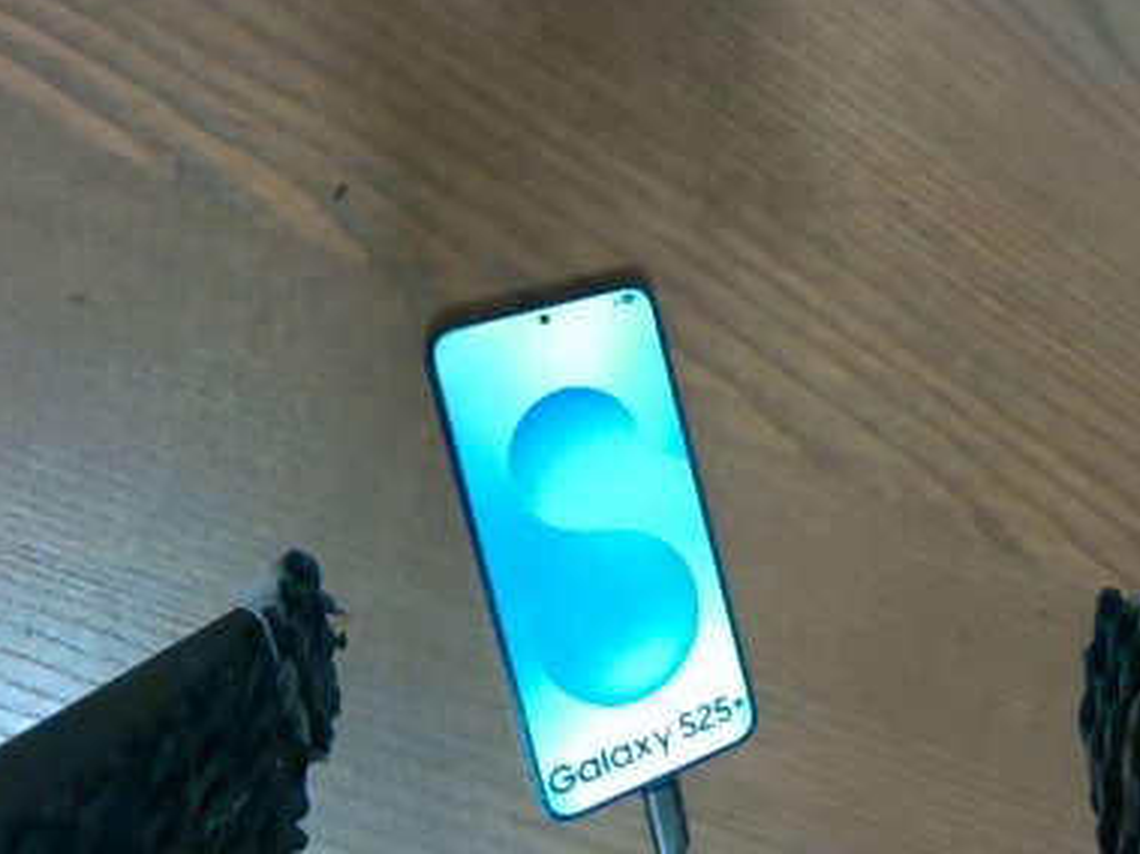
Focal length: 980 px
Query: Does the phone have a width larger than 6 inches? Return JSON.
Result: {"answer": false}
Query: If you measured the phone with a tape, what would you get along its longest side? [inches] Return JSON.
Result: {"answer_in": 6.2}
